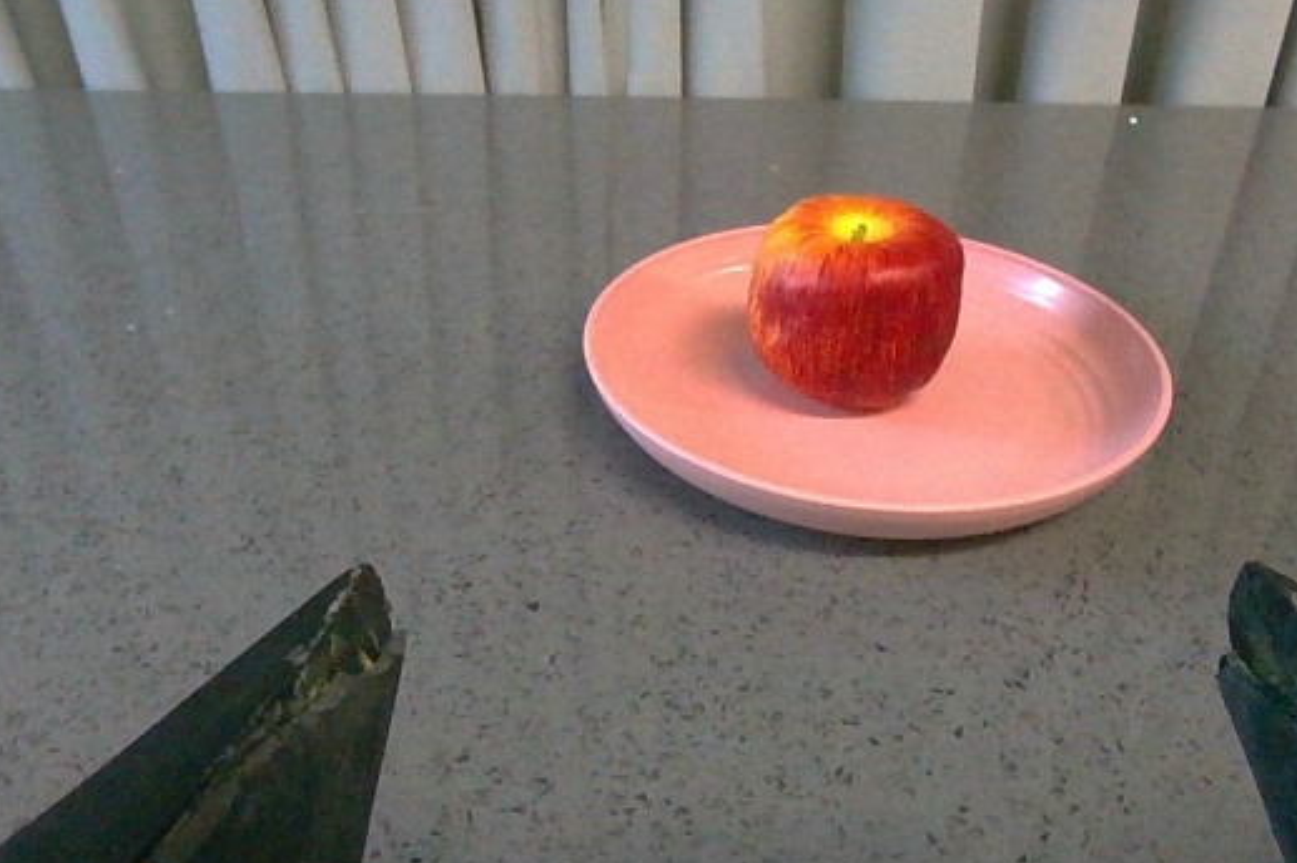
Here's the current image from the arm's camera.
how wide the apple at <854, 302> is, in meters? 0.068
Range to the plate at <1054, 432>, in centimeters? 33.3
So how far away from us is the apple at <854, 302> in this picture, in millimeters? 307
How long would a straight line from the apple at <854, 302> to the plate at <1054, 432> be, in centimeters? 8.6
